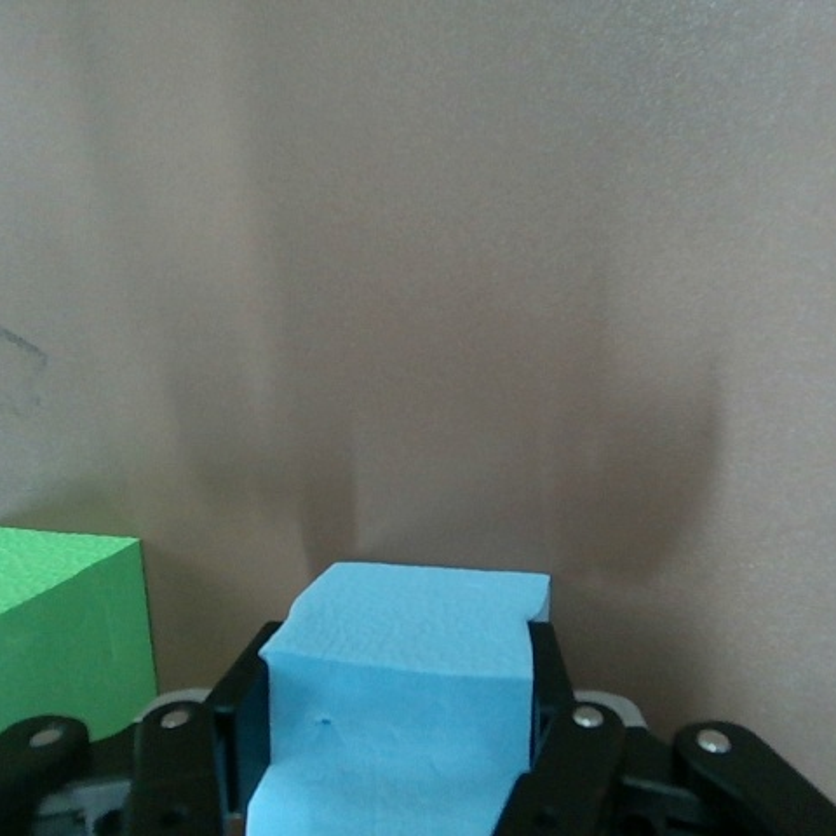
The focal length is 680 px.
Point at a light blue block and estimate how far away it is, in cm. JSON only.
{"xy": [397, 662], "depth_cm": 13.2}
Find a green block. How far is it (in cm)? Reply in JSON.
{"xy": [14, 626], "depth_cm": 16.4}
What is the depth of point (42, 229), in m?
0.20
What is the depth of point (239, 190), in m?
0.18
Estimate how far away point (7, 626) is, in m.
0.16
